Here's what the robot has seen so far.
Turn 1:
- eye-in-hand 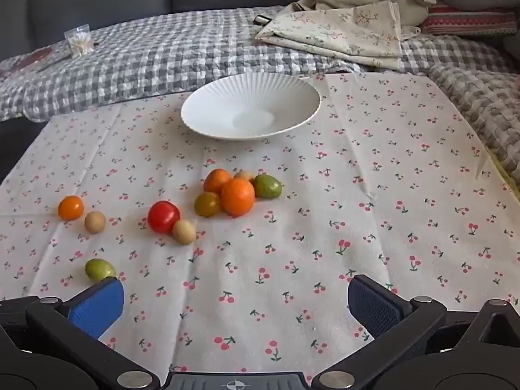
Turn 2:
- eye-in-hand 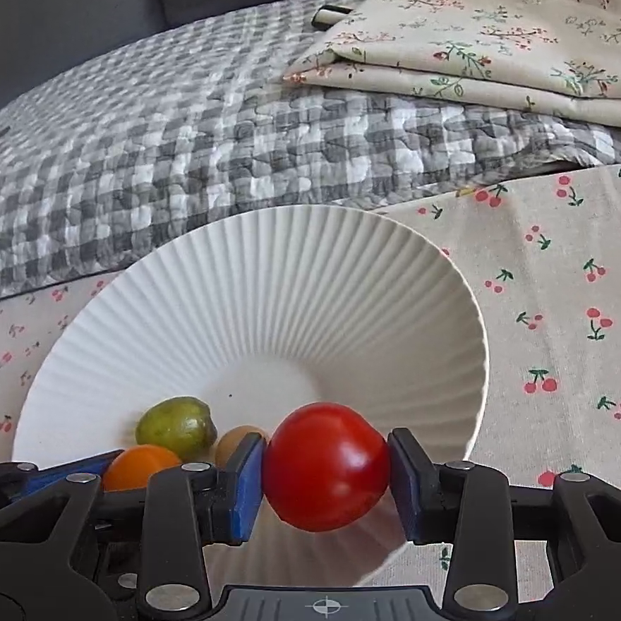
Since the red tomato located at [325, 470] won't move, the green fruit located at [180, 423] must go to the right in the image to meet it.
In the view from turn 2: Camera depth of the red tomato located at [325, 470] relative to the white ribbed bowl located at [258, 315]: closer.
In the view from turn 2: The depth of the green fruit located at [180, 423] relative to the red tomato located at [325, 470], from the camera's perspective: farther.
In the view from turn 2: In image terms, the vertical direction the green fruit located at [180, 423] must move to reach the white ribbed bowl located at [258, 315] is up.
